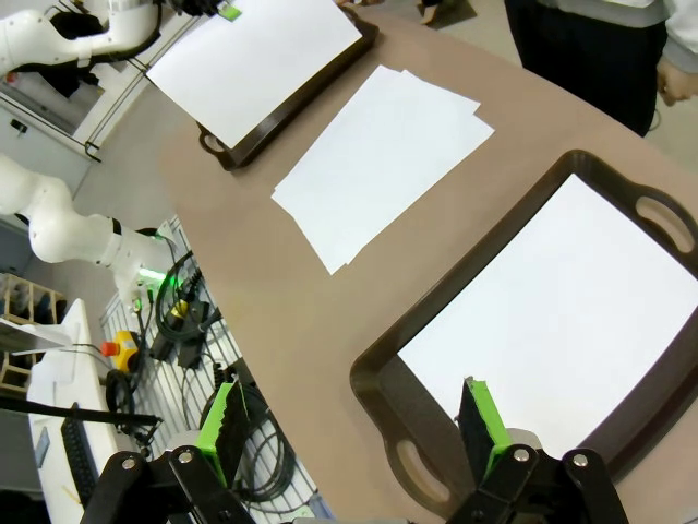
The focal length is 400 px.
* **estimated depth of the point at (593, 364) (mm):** 336
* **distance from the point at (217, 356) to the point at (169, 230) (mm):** 420
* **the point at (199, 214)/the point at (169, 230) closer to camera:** point at (199, 214)
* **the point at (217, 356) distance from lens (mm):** 773
